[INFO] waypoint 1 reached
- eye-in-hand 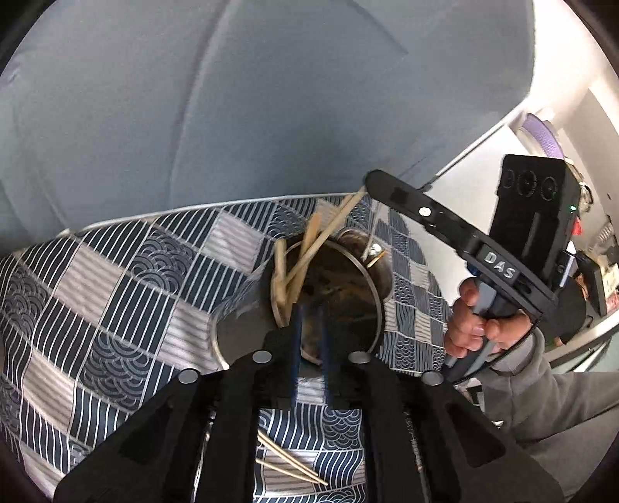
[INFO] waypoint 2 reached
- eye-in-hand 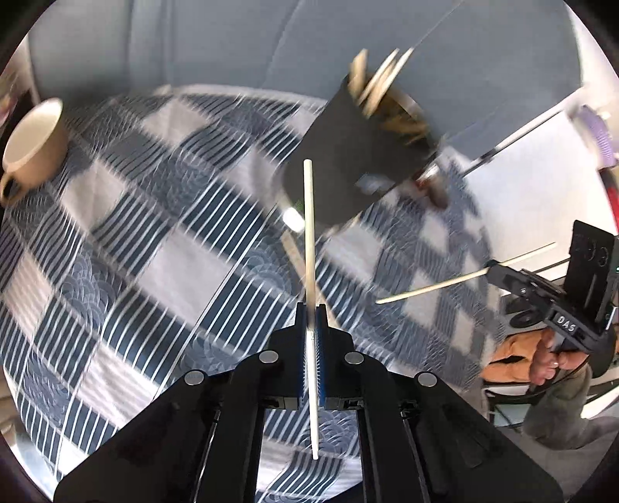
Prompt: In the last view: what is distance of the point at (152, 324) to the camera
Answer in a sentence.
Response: The estimated depth of the point at (152, 324) from the camera is 17.3 cm.

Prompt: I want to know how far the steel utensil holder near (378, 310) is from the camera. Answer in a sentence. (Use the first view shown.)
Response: The steel utensil holder near (378, 310) lies at roughly 18.0 cm from the camera.

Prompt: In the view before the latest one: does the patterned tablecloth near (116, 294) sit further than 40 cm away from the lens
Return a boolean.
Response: false

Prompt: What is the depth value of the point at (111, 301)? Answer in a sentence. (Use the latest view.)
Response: The camera sees the point at (111, 301) at a depth of 15.9 cm.

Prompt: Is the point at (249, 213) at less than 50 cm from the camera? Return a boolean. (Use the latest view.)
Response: true

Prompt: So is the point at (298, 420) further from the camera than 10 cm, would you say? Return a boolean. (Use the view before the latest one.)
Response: true

